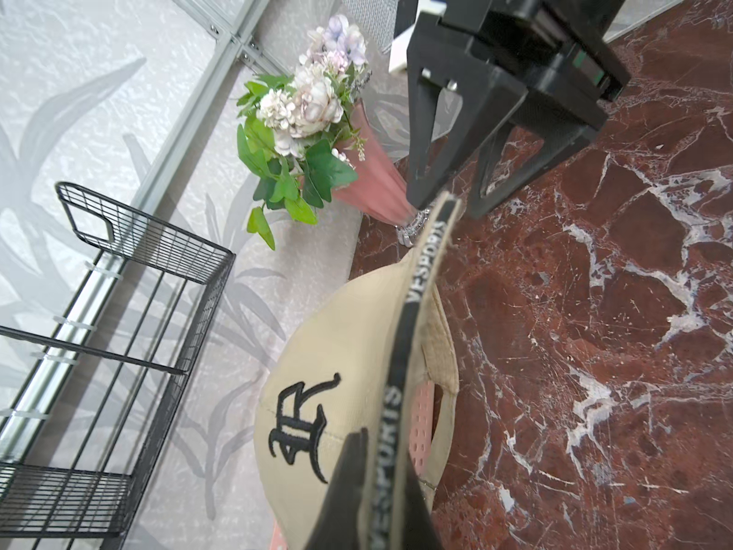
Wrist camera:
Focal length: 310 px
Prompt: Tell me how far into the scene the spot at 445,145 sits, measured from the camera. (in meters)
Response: 0.152

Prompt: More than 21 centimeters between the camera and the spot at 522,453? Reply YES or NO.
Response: YES

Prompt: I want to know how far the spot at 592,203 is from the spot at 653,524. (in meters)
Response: 0.297

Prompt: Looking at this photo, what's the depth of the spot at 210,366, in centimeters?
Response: 52.5

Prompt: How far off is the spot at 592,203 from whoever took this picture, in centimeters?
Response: 36.4

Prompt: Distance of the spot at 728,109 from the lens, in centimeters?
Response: 29.8

